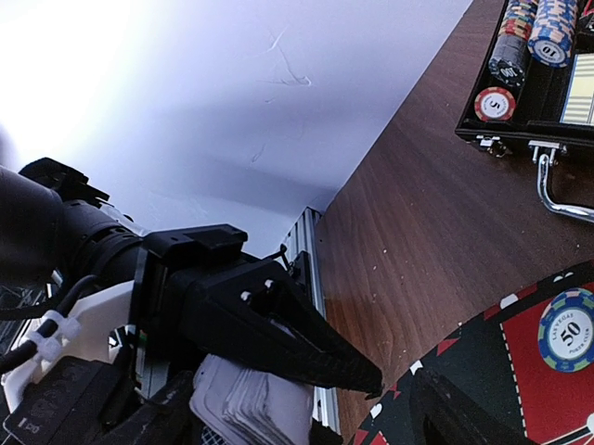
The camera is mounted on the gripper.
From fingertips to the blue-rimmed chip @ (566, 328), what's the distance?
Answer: around 5.4 in
